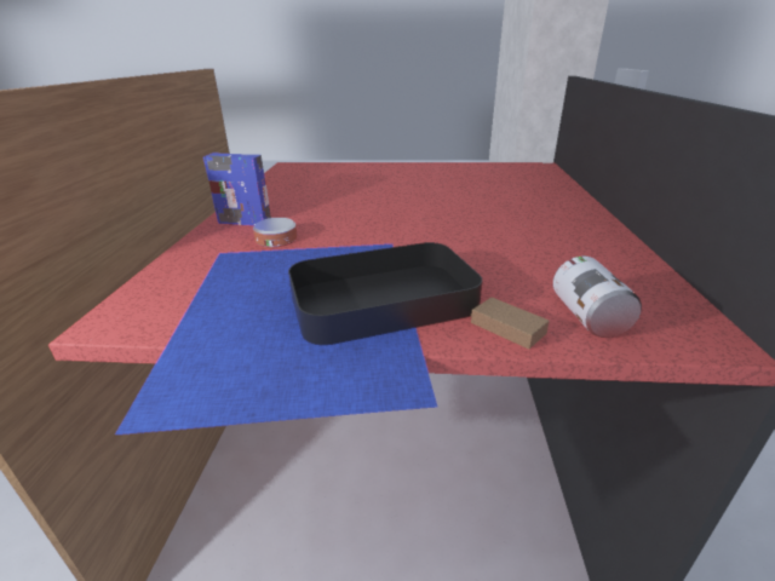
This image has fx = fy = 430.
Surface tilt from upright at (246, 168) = 0 degrees
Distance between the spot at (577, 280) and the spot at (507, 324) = 12.2 cm
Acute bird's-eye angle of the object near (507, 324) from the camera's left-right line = 44 degrees
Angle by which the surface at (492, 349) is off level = 0 degrees
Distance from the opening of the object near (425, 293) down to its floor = 4.5 cm
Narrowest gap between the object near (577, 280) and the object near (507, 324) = 4.1 cm
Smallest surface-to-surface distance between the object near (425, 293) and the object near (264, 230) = 18.0 cm
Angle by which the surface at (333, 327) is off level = 90 degrees
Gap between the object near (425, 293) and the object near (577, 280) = 11.1 cm
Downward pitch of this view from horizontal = 30 degrees
